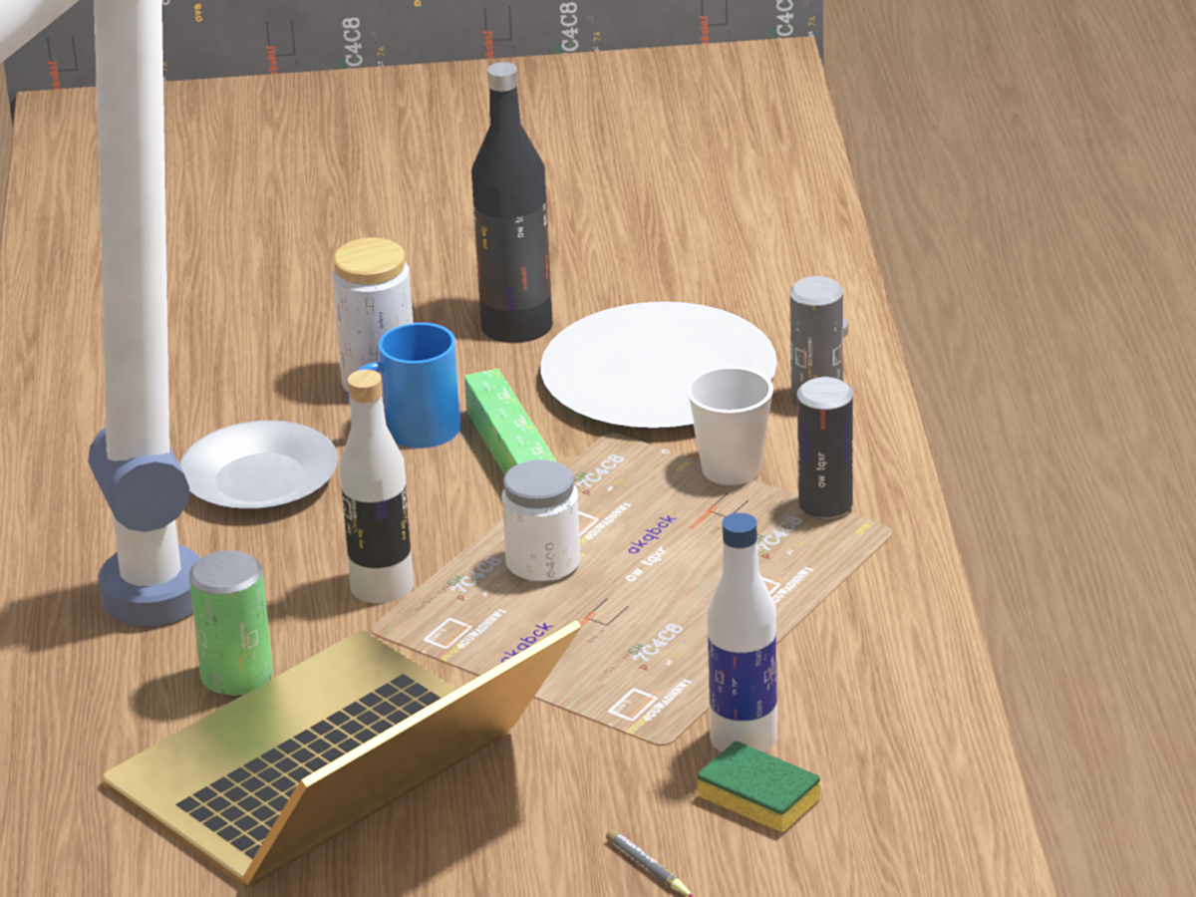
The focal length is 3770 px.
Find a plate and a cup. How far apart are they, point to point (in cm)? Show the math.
Plate: at (648, 360), depth ≈ 387.7 cm
Cup: at (731, 422), depth ≈ 363.2 cm
Difference across the image ≈ 10.1 cm
Depth difference = 387.7 - 363.2 = 24.5 cm
Total distance = sqrt(difference across the image^2 + depth difference^2) = sqrt(10.1^2 + 24.5^2) = 26.5 cm
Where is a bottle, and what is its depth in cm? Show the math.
Location: (742, 645)
Edge pixels: (708, 633), (776, 631)
Span in pixels = sqrt((776 - 708)^2 + (633 - 631)^2) = 68 px
True span ≈ 5.9 cm
Depth = focal length * true span / span in pixels = 3770 * 5.9 / 68 = 327.1 cm
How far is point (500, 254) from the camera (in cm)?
386.8
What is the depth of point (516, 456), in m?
3.66
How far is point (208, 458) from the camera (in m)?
3.74
